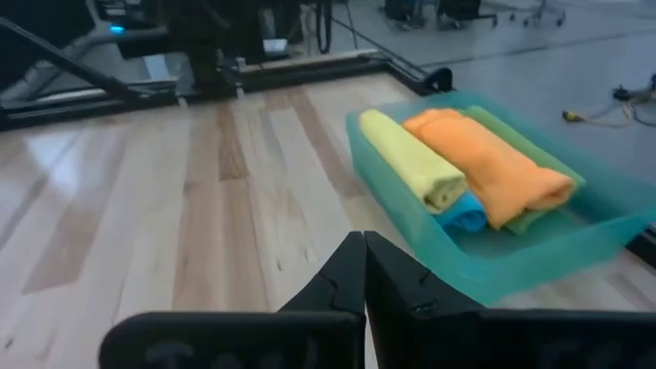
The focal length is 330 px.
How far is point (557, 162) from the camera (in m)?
0.34
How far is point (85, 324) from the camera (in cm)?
26.2
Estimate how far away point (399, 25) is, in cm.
363.6
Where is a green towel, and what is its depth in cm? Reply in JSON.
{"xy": [477, 113], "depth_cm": 41.3}
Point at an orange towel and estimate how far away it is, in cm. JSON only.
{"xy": [516, 186], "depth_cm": 30.8}
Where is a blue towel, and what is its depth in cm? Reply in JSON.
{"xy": [463, 216], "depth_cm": 31.2}
